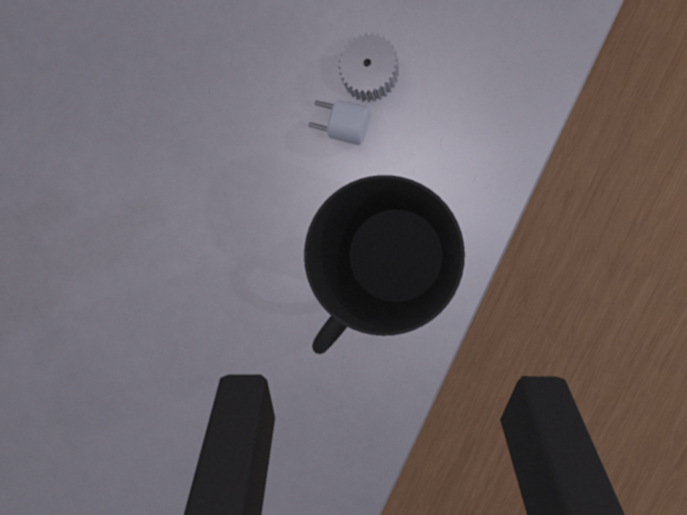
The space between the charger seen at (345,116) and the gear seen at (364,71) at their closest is 0.7cm.
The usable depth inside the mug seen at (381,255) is 11.5cm.
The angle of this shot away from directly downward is 11 degrees.
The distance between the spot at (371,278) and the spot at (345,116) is 13.3cm.
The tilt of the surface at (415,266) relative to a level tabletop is 0 degrees.
